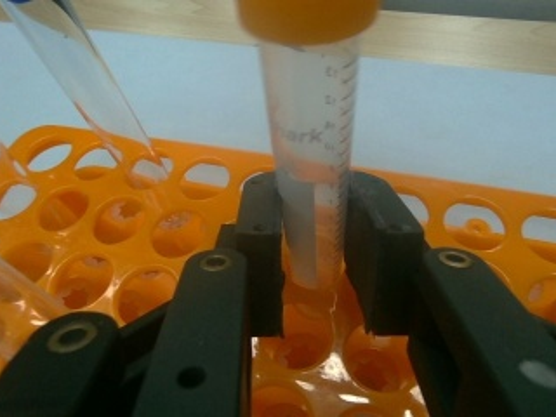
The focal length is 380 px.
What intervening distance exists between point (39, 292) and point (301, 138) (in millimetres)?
95

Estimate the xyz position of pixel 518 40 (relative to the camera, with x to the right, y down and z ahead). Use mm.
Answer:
(182, -127, 280)

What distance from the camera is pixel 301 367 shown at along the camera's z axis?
0.325ft

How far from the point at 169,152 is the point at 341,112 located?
0.307ft

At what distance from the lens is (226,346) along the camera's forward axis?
53mm

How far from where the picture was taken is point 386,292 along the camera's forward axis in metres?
0.078

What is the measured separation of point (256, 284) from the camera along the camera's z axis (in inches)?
3.05

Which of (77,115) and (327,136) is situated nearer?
(327,136)

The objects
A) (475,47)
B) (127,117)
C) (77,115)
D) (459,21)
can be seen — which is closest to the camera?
(127,117)

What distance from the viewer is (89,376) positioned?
50mm

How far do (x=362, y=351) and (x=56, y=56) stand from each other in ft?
0.363

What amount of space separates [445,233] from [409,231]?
1.86 inches

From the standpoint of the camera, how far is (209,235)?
0.119m

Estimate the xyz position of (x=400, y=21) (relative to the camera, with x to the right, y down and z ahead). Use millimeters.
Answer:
(102, -155, 310)

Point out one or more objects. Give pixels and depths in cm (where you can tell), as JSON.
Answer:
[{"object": "clear glossy plastic orange-capped tube", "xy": [311, 164]}, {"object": "smooth orange plastic rack", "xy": [518, 235], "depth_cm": 11.2}]

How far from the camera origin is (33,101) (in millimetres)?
255

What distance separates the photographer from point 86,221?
0.424 ft
